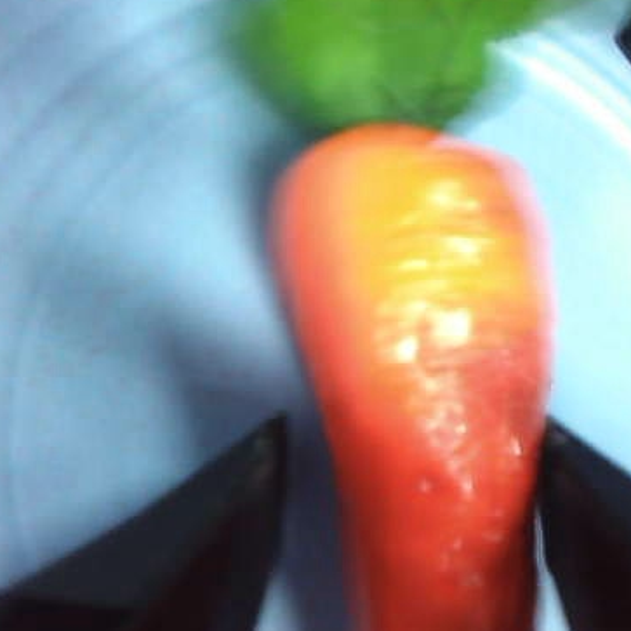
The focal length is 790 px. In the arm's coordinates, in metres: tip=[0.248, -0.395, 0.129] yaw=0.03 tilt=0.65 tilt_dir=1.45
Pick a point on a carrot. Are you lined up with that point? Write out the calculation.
Carrot: pixel (425, 386)
Going straight down, the gripper lands at: (410, 440)
Gap right in the picture ≈ 0.000 m
Gap up in the picture ≈ 0.006 m
Picture right, in the arm's axes = (cos(yaw), sin(yaw)) = (cos(0.03), sin(0.03)) = (1.000, 0.030)
Picture up, in the arm's axes = (-sin(yaw), cos(yaw)) = (-0.030, 1.000)
Move = gap right × picture right + gap up × picture up = 0.000 × (1.000, 0.030) + 0.006 × (-0.030, 1.000) = (0.000, 0.006) m
Target = tip + move = (0.248, -0.395) + (0.000, 0.006) = (0.248, -0.389) m
Distance to move = √(0.000² + 0.006²) = 0.006 m
Lined up (within 0.02 m)? 0.006 < 0.02, so yes
